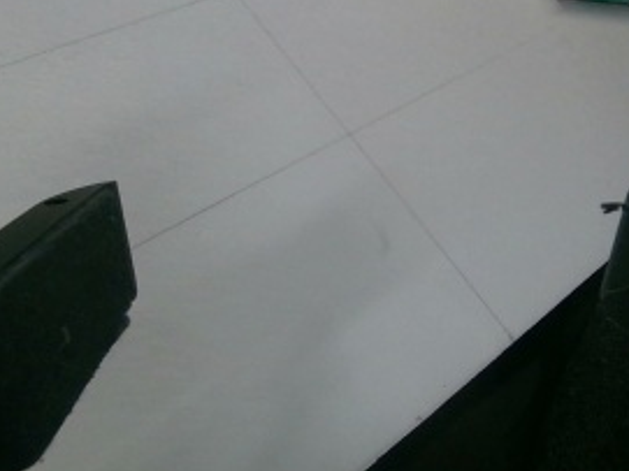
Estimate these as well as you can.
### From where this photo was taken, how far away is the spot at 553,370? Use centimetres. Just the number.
21.3

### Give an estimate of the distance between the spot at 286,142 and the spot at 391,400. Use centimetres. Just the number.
10.9

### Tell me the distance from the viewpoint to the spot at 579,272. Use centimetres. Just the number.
20.7

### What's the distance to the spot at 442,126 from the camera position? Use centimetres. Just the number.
22.6

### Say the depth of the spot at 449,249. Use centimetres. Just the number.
20.1

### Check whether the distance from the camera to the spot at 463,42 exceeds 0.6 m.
no

